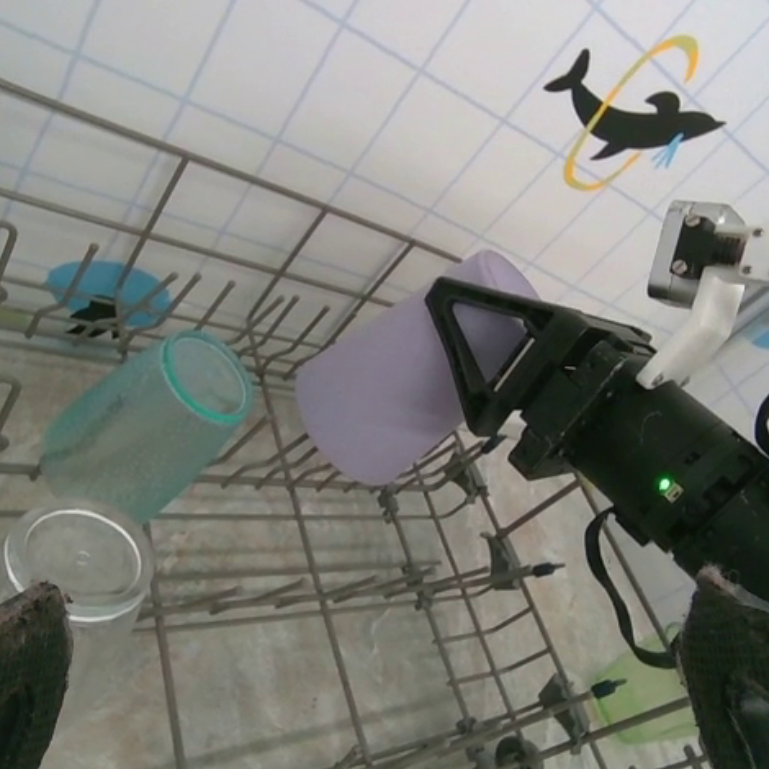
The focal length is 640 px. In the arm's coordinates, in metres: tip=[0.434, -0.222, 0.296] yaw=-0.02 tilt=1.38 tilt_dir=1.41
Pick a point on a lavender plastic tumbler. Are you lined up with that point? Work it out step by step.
Lavender plastic tumbler: pixel (377, 396)
Spot straight below the gripper: below the image
Error right in the image ≈ 0.077 m
Error up in the image ≈ 0.199 m
Image right, in the arm's axes = (cos(yaw), sin(yaw)) = (cos(-0.02), sin(-0.02)) = (1.000, -0.020)
Image up, in the arm's axes = (-sin(yaw), cos(yaw)) = (0.020, 1.000)
Move = error right × image right + error up × image up = 0.077 × (1.000, -0.020) + 0.199 × (0.020, 1.000) = (0.081, 0.197) m
Goal = tip + move = (0.434, -0.222) + (0.081, 0.197) = (0.515, -0.025) m
Distance to move = √(0.081² + 0.197²) = 0.213 m
Lined up (within 0.02 m)? 0.213 ≥ 0.02, so no
